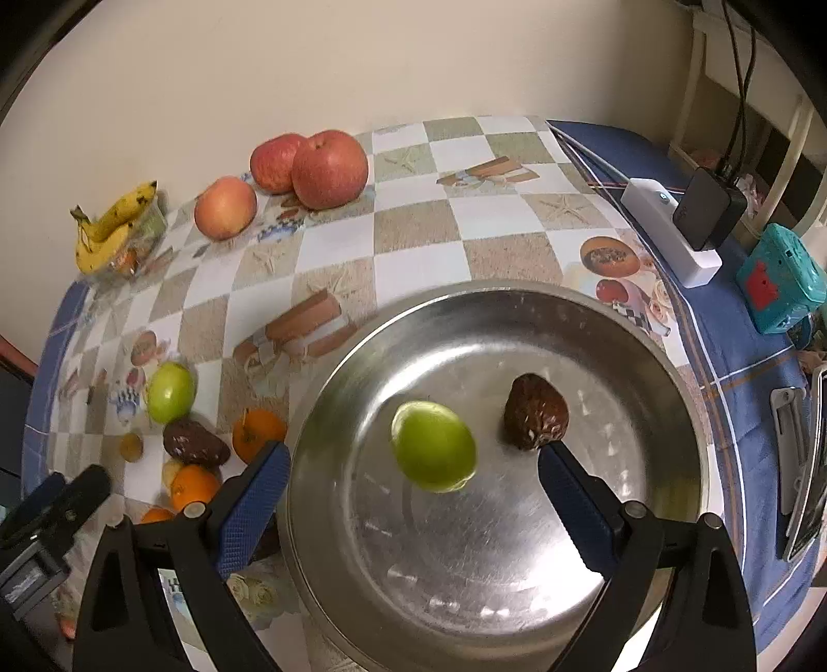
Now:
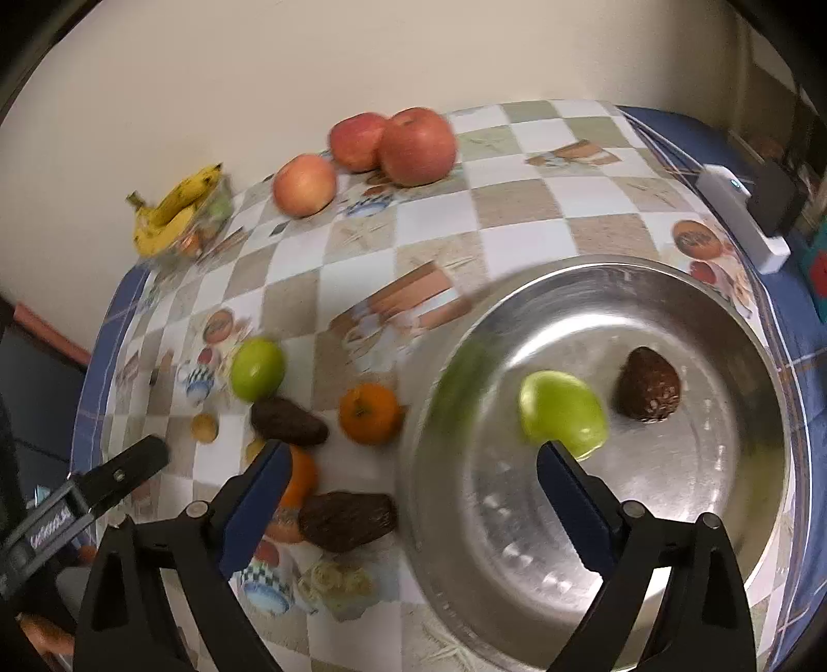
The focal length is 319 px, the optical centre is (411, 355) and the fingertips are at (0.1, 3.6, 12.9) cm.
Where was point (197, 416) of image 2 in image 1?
[126, 436]
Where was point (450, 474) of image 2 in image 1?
[328, 498]
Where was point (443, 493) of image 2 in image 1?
[322, 516]
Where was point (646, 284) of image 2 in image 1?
[537, 307]
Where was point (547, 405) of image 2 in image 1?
[410, 437]
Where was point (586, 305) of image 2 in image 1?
[472, 331]
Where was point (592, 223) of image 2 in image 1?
[492, 244]
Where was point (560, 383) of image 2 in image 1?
[426, 415]
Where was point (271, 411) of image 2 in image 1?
[178, 433]
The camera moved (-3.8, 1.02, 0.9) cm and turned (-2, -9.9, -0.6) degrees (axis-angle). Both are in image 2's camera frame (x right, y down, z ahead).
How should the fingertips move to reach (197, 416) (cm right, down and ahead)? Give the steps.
In image 1: (126, 436)
Lens distortion: too large to triangulate
Depth by eye: about 22.1 cm
Right of the camera: about -18.1 cm
Down from the camera: about 5.2 cm
From the fingertips = (right, down, depth) - fingertips = (-18.1, 5.2, 22.1) - (0.1, 3.6, 12.9) = (-18.2, 1.6, 9.2) cm
Between the fingers? no
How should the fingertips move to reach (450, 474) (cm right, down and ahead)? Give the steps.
In image 1: (328, 498)
Lens distortion: too large to triangulate
Depth by eye: about 15.8 cm
Right of the camera: about 2.0 cm
Down from the camera: about 6.2 cm
From the fingertips = (right, down, depth) - fingertips = (2.0, 6.2, 15.8) - (0.1, 3.6, 12.9) = (1.9, 2.6, 2.9) cm
Between the fingers? no
